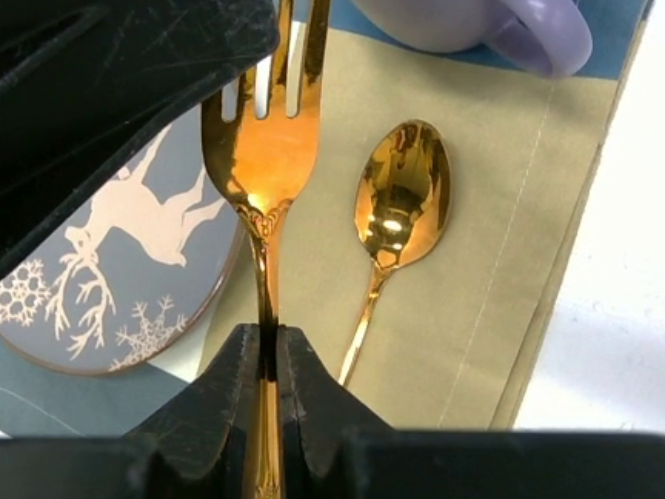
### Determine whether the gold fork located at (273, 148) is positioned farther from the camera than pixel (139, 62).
Yep

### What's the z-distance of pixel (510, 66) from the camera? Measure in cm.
Roughly 27.0 centimeters from the viewpoint.

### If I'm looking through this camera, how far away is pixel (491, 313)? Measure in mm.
Maybe 269 millimeters.

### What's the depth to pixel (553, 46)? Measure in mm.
It's 194 millimeters away.

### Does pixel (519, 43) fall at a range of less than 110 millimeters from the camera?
Nope

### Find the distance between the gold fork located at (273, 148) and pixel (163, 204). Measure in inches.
7.9 inches

